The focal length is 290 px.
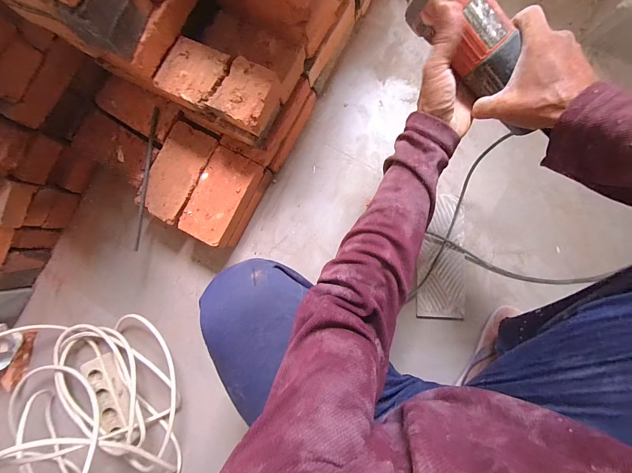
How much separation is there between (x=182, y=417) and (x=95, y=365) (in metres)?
0.223

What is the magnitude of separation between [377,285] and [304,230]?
0.347 m

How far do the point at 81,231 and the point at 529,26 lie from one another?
929 mm

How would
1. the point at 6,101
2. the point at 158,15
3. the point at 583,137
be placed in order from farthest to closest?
1. the point at 6,101
2. the point at 158,15
3. the point at 583,137

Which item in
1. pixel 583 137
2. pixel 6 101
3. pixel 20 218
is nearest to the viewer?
pixel 583 137

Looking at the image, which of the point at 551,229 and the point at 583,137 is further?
the point at 551,229

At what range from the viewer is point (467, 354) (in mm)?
608

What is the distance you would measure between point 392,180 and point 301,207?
1.124 feet

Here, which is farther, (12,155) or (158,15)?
(12,155)

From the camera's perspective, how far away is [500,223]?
2.006 feet

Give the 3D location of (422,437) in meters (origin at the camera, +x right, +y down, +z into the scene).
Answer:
(0.076, 0.144, 0.208)

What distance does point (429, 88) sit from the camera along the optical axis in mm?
315

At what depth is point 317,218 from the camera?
2.137ft

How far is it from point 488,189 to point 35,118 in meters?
0.919

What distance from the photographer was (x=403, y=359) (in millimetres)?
632

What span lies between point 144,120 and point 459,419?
2.367 ft

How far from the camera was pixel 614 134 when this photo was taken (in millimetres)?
254

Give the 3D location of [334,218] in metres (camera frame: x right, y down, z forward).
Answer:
(0.040, -0.039, 0.646)

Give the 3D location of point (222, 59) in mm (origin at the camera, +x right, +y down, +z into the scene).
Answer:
(-157, -298, 488)

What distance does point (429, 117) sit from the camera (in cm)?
32.2

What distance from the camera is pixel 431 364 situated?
2.047 feet

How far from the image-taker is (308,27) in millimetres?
482

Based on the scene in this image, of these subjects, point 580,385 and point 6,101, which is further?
point 6,101
